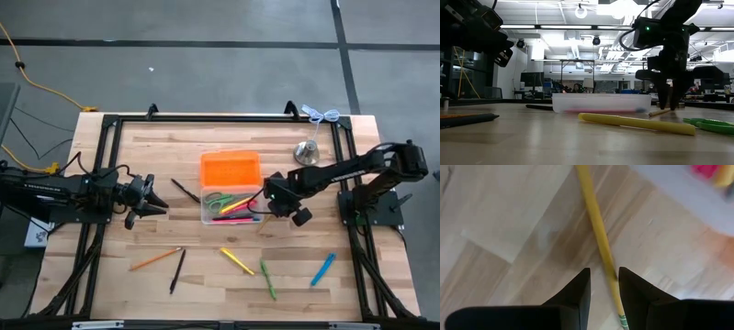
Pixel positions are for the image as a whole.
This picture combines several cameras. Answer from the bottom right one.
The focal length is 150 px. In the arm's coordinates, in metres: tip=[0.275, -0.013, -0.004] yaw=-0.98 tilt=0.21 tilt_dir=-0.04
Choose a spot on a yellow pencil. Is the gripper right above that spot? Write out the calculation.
Yellow pencil: pixel (596, 224)
Spot straight below the gripper: (603, 270)
Error right in the image ≈ -0.005 m
Error up in the image ≈ 0.035 m
Image right, in the arm's axes = (cos(yaw), sin(yaw)) = (cos(-0.98), sin(-0.98)) = (0.557, -0.830)
Image up, in the arm's axes = (-sin(yaw), cos(yaw)) = (0.830, 0.557)
Move = error right * image right + error up * image up = -0.005 * (0.557, -0.830) + 0.035 * (0.830, 0.557) = (0.026, 0.024) m
New position = tip + move = (0.275, -0.013) + (0.026, 0.024) = (0.301, 0.011) m
Distance to move = sqrt(0.026^2 + 0.024^2) = 0.035 m
Lined up (within 0.02 m)? 0.035 >= 0.02, so no
